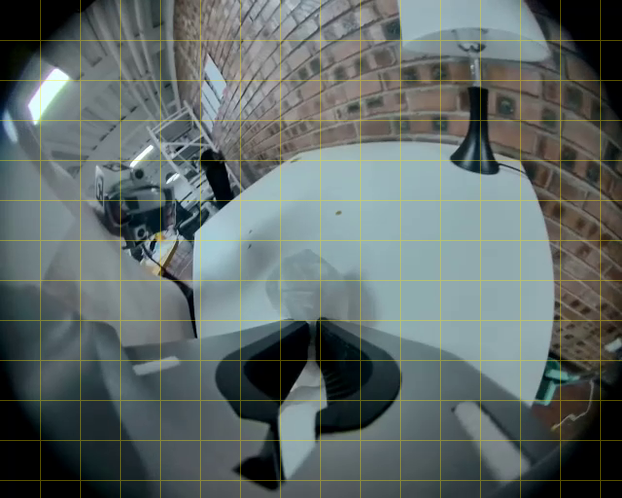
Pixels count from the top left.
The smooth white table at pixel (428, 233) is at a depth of 13.0 cm.
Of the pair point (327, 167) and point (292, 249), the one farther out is point (327, 167).
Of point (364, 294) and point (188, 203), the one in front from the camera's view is point (364, 294).
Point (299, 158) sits 58.2 cm from the camera.
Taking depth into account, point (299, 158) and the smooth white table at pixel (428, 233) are 61.2 cm apart.
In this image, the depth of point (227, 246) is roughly 28.8 cm.
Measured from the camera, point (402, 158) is 25.3 cm away.
